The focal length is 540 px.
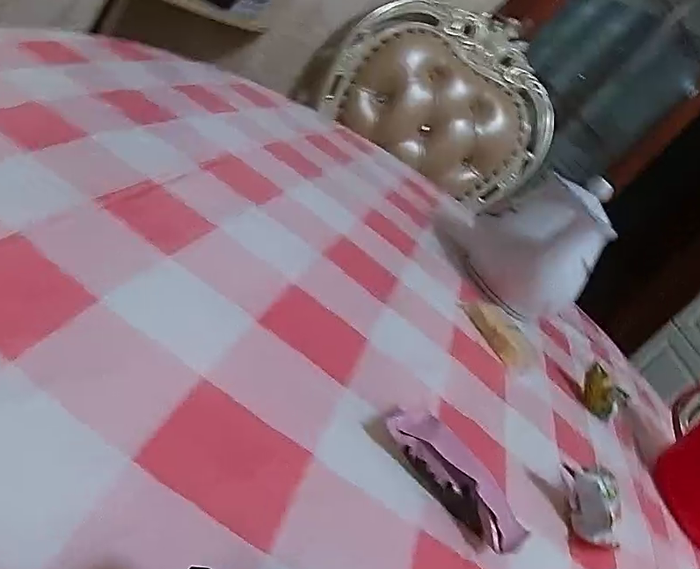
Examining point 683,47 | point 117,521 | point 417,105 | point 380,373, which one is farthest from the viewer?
point 683,47

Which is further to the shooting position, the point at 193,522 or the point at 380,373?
the point at 380,373

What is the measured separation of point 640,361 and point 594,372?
1922 millimetres

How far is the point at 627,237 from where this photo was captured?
7.544 ft

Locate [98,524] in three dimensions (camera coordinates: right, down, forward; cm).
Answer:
(-7.5, 6.4, 13.4)

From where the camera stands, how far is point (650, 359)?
206.7 centimetres

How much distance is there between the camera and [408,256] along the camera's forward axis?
0.474 m

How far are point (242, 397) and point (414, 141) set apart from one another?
104.3 cm

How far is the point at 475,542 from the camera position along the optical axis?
226 mm

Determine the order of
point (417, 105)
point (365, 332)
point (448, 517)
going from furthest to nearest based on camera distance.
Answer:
1. point (417, 105)
2. point (365, 332)
3. point (448, 517)

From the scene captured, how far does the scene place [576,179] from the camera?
1722mm

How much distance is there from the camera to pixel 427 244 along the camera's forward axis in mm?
536

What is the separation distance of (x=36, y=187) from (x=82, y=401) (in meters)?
0.135

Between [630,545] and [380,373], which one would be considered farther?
[630,545]

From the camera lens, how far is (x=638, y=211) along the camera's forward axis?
2.268 meters

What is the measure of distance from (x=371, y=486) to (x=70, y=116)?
0.298 metres

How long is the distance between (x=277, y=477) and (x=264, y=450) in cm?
1.2

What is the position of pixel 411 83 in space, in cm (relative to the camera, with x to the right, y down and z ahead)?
(12.1, -45.1, 113.8)

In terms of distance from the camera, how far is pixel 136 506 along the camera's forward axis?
0.146 metres

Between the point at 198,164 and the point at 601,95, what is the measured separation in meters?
1.581

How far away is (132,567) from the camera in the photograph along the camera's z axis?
0.129 m

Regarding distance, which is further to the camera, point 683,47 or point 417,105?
point 683,47

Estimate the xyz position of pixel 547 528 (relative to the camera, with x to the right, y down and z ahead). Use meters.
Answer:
(0.114, 0.137, 0.273)
